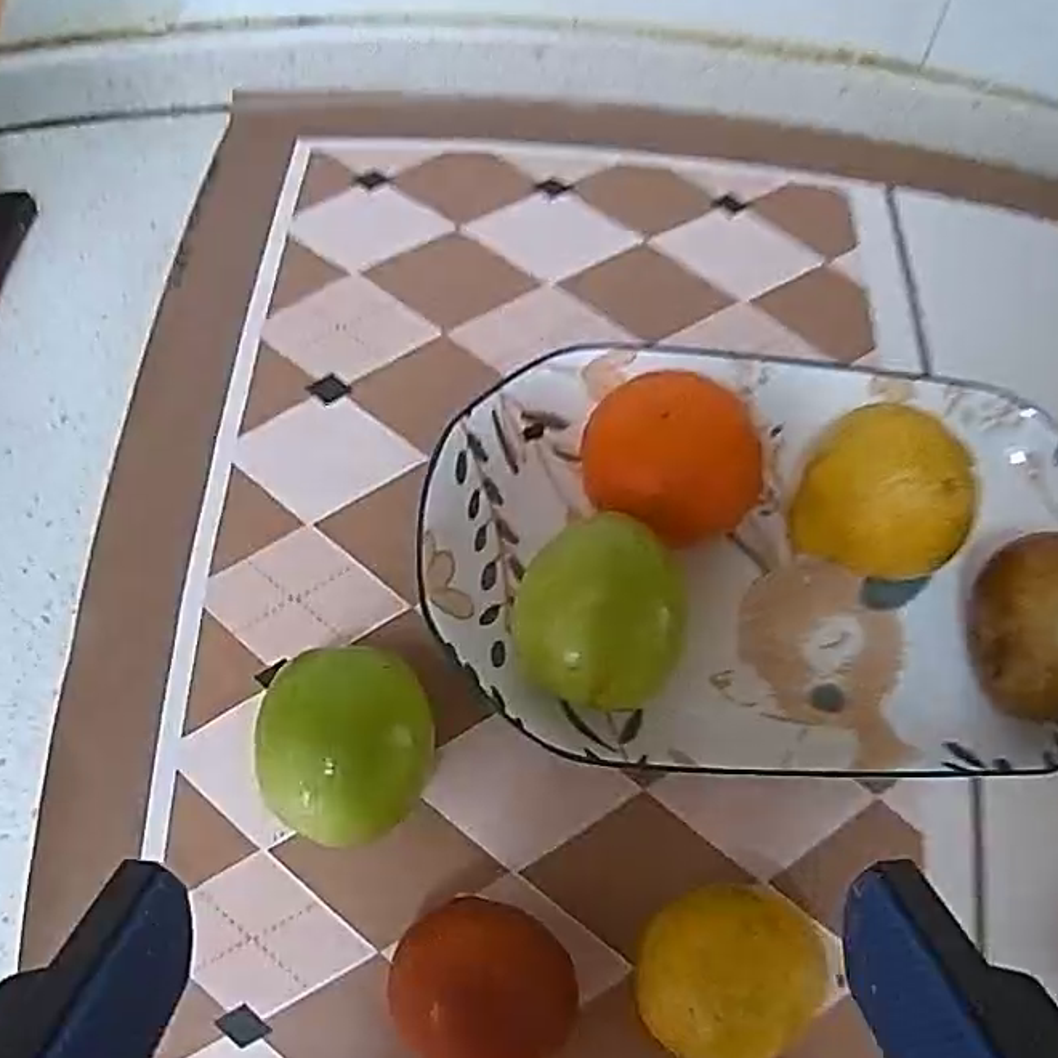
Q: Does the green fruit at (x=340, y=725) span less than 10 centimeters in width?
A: Yes.
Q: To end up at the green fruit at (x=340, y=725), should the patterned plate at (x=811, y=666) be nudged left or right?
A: Left.
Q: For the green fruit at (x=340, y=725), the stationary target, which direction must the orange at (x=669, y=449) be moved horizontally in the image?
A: Left.
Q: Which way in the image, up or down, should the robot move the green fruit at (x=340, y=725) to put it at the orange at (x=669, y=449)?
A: Up.
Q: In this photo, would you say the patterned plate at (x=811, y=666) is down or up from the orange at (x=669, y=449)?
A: Down.
